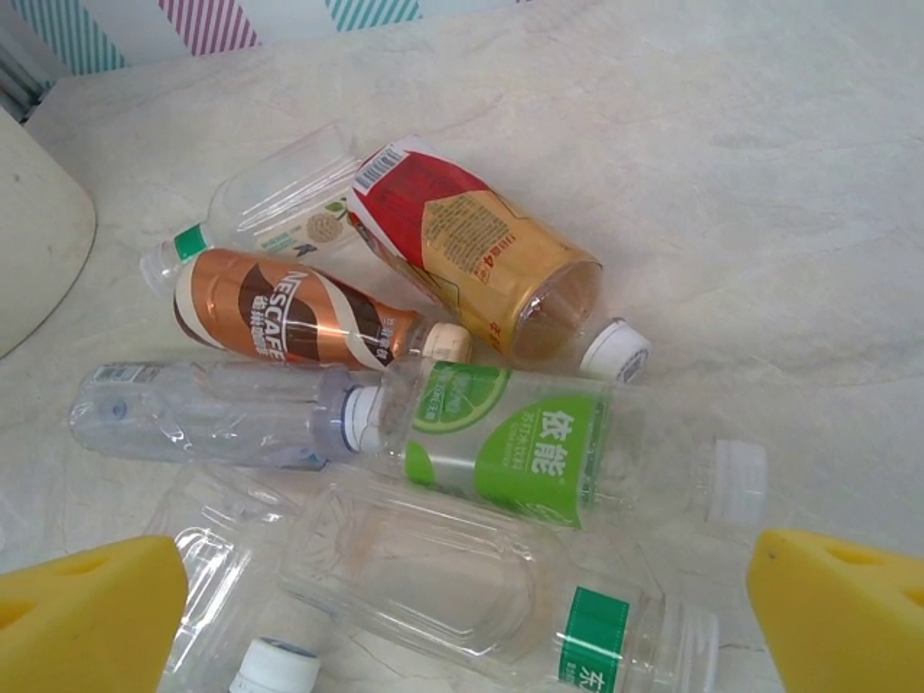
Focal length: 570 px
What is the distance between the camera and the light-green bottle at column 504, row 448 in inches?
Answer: 8.8
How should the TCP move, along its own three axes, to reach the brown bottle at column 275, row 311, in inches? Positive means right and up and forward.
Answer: [-3.8, -1.6, 8.0]
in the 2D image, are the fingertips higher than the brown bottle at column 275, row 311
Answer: no
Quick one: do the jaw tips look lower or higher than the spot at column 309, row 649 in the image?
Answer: higher
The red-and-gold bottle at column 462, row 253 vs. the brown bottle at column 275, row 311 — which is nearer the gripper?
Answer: red-and-gold bottle
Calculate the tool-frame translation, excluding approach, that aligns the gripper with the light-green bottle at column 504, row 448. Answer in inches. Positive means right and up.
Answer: [0.7, -2.4]
